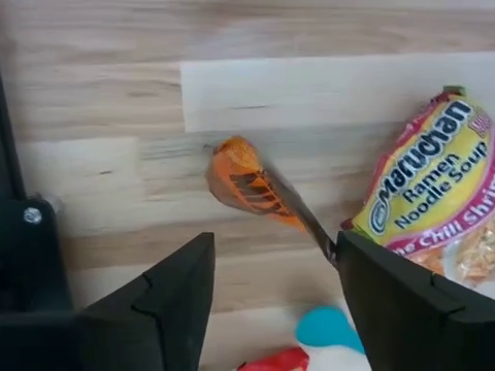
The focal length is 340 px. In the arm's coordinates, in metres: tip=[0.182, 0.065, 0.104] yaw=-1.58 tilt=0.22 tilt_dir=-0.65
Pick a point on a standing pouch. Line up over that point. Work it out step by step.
Standing pouch: pixel (246, 186)
Going straight down, the gripper lands at: (250, 199)
Offset right in the image ≈ -0.002 m
Offset up in the image ≈ 0.007 m
Image right, in the arm's axes = (cos(yaw), sin(yaw)) = (cos(-1.58), sin(-1.58)) = (-0.009, -1.000)
Image up, in the arm's axes = (-sin(yaw), cos(yaw)) = (1.000, -0.009)
Move = offset right × image right + offset up × image up = -0.002 × (-0.009, -1.000) + 0.007 × (1.000, -0.009) = (0.007, 0.002) m
Target = tip + move = (0.182, 0.065) + (0.007, 0.002) = (0.189, 0.067) m
Distance to move = √(0.007² + 0.002²) = 0.007 m
Lined up before the move (within 0.02 m)? 0.007 < 0.02, so yes
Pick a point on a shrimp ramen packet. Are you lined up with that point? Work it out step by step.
Shrimp ramen packet: pixel (444, 186)
Going straight down, the gripper lands at: (250, 199)
Offset right in the image ≈ 0.117 m
Offset up in the image ≈ 0.005 m
Image right, in the arm's axes = (cos(yaw), sin(yaw)) = (cos(-1.58), sin(-1.58)) = (-0.009, -1.000)
Image up, in the arm's axes = (-sin(yaw), cos(yaw)) = (1.000, -0.009)
Move = offset right × image right + offset up × image up = 0.117 × (-0.009, -1.000) + 0.005 × (1.000, -0.009) = (0.004, -0.117) m
Target = tip + move = (0.182, 0.065) + (0.004, -0.117) = (0.186, -0.052) m
Distance to move = √(0.004² + (-0.117)²) = 0.117 m
Lined up (within 0.02 m)? 0.117 ≥ 0.02, so no
